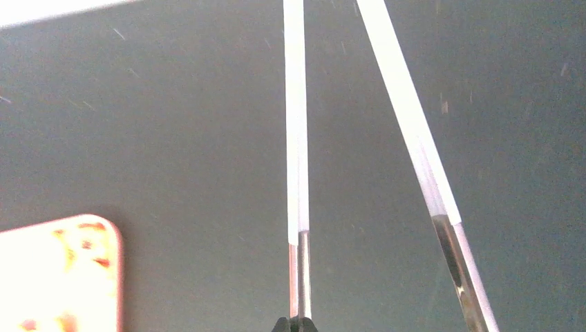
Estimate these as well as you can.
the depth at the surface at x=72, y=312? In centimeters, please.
It's 27.1 cm away.
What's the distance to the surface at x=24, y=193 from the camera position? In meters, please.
It's roughly 0.322 m from the lens.
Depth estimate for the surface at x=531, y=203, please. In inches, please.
The camera is 8.3 in from the surface at x=531, y=203.
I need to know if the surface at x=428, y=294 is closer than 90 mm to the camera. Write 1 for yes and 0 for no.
0
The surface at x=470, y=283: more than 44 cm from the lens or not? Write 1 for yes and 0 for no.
0
